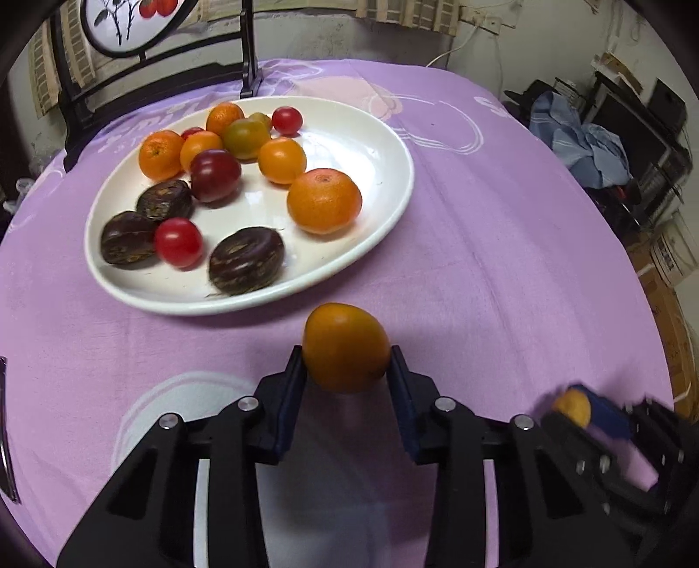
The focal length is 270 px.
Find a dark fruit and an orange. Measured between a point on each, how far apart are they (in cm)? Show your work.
Dark fruit: pixel (246, 261), depth ≈ 11.8 cm
Orange: pixel (345, 348), depth ≈ 9.9 cm
Gap in the image plane ≈ 5.8 cm
Depth gap = 11.8 − 9.9 = 1.9 cm
Distance = √(gap in the image plane² + depth gap²) = √(5.8² + 1.9²) = 6.1 cm
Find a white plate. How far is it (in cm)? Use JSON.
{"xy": [340, 136], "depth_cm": 22.0}
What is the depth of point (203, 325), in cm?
13.4
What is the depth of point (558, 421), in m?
0.094
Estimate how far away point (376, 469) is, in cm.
10.7
